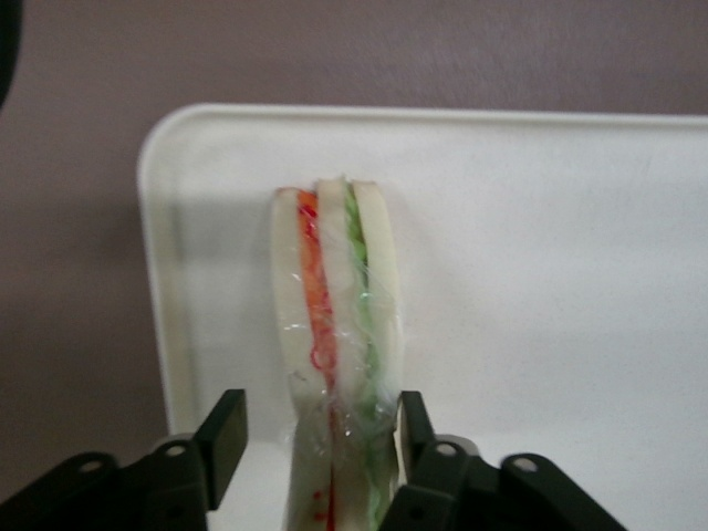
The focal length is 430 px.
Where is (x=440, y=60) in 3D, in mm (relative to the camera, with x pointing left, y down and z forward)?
(-37, -93, 188)

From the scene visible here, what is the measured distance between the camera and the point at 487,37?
18.6 centimetres

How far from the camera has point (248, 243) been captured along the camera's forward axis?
0.21m

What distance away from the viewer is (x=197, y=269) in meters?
0.21

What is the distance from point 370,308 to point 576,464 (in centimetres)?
17.8

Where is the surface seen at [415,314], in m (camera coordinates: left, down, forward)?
(-0.030, 0.022, 0.218)

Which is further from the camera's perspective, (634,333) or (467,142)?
(634,333)

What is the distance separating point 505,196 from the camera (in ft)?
0.67

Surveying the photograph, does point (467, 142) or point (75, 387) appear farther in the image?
point (75, 387)

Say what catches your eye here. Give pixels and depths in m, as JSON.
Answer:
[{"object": "sandwich", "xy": [337, 366], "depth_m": 0.153}]

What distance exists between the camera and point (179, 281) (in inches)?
8.31

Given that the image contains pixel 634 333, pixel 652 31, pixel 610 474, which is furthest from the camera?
pixel 610 474

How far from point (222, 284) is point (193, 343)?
36mm

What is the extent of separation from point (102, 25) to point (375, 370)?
18.5cm

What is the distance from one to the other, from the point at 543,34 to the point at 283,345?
6.78 inches

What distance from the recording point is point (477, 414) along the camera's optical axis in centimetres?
23.5

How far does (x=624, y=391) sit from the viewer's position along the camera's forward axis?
0.23m

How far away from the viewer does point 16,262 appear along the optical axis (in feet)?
0.69
